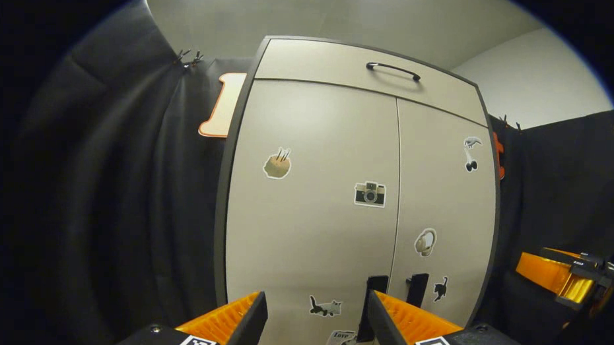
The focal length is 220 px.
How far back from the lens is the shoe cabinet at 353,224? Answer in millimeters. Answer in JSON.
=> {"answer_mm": 276}
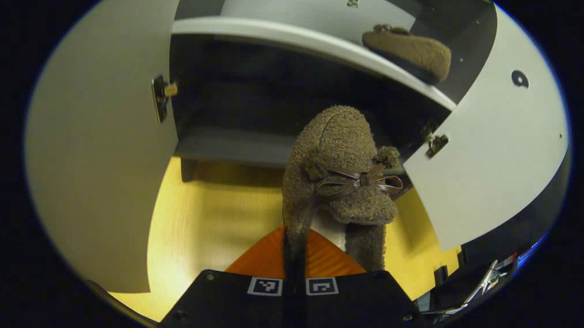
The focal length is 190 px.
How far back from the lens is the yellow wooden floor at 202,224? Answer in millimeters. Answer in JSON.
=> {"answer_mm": 288}
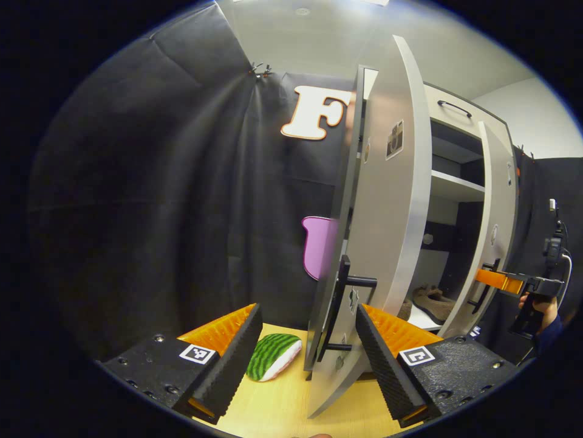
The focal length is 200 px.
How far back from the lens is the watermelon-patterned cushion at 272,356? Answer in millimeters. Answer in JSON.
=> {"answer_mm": 580}
